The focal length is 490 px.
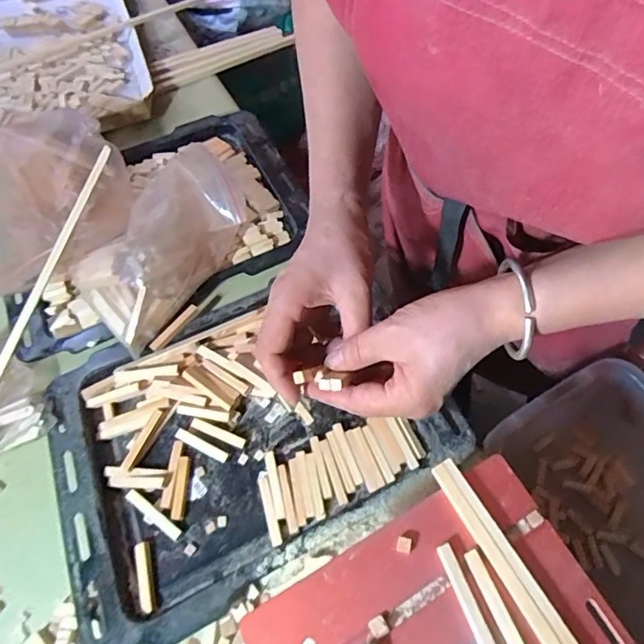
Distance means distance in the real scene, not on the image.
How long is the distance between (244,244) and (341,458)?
27.2 centimetres

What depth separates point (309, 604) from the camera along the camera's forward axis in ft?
1.025

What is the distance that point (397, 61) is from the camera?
0.243 m

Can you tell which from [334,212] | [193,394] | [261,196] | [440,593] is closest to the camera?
[440,593]

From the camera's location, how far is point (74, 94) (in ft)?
2.375

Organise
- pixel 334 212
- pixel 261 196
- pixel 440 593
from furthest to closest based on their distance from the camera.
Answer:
pixel 261 196 > pixel 334 212 > pixel 440 593

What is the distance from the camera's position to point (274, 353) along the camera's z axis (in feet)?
1.148

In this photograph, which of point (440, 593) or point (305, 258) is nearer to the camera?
point (440, 593)

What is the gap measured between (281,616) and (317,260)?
0.738ft

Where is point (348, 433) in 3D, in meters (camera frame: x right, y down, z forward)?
(0.028, 0.105, 0.474)

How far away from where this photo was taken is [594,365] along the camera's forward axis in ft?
1.512

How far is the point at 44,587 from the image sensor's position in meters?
0.461

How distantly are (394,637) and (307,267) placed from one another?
236 millimetres

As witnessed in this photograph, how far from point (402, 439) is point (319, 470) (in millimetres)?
81

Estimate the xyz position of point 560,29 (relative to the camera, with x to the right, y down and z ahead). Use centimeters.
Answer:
(9.5, -11.7, 17.6)

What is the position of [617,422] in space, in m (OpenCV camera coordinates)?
(0.332, 0.113, 0.524)

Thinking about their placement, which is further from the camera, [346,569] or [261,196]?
[261,196]

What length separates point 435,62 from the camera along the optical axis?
8.84 inches

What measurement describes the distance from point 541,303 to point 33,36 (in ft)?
3.002

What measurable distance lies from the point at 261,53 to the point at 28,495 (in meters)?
0.705

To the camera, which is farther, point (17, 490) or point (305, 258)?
point (17, 490)

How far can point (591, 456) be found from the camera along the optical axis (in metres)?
0.540

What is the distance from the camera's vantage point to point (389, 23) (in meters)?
0.230
